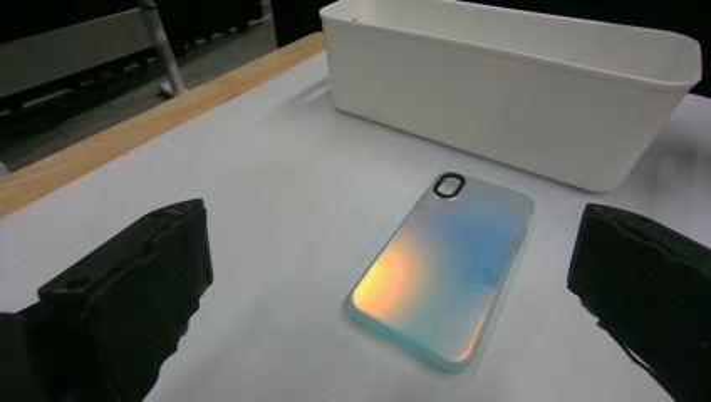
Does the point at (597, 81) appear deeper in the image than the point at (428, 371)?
yes
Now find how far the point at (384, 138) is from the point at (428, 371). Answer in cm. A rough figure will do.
approximately 21 cm
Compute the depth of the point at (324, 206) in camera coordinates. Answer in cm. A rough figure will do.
approximately 28 cm
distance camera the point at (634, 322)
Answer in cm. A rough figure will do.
approximately 7 cm
